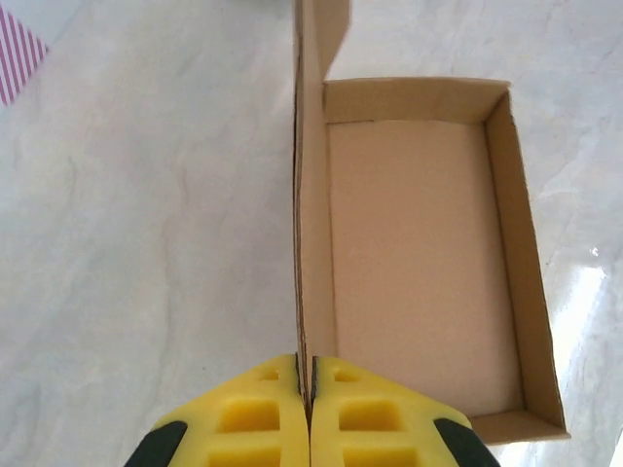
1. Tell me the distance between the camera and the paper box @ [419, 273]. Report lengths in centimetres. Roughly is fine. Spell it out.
Thirty-three centimetres.
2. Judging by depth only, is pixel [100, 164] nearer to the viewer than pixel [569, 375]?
No.
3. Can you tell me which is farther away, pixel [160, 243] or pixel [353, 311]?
Pixel [160, 243].
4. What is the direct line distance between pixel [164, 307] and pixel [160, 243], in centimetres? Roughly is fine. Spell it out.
Seven centimetres.
